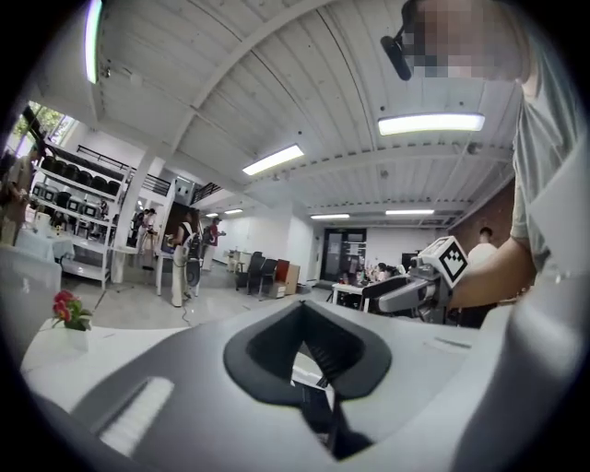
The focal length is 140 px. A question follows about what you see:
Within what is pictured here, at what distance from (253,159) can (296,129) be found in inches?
44.50

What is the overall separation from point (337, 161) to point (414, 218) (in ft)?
10.034

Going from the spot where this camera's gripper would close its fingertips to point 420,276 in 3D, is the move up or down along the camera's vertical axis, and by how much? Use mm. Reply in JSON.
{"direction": "down", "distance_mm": 25}

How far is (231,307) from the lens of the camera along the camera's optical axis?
7.412ft

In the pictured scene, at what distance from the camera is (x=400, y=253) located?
12.492ft

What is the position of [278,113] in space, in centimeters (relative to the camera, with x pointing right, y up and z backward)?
(-24.6, 161.2, -152.0)

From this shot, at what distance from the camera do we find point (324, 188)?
11.027 feet

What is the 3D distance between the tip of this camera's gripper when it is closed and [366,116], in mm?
2143

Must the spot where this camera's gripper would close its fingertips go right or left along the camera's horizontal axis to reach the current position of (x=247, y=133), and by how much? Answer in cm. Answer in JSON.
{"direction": "left", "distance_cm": 81.0}

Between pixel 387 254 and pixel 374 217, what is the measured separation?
129.9 centimetres

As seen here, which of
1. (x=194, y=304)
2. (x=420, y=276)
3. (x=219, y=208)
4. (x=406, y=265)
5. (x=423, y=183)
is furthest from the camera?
(x=219, y=208)

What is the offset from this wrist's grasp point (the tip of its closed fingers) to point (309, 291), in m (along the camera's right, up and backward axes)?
(0.398, -1.896, -4.323)

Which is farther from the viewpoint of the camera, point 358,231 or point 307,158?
point 358,231

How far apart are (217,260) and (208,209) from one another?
199.5cm

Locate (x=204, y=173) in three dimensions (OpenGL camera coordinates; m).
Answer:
(-2.248, 1.451, -2.849)

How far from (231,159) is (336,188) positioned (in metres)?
2.496

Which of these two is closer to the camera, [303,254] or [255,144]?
[255,144]

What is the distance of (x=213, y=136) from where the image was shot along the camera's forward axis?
1967 millimetres

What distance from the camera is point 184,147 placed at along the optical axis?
2173 millimetres

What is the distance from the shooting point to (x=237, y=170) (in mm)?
3002

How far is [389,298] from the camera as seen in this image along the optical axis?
176 millimetres

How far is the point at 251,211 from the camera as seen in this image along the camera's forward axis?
503.3cm

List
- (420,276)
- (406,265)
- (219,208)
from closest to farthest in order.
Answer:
(420,276)
(406,265)
(219,208)

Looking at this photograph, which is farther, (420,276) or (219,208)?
(219,208)

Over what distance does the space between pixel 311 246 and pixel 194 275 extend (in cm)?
380.2

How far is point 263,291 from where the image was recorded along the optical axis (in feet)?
11.225

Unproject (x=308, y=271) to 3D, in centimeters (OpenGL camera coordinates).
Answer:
(40.0, -135.6, -485.1)
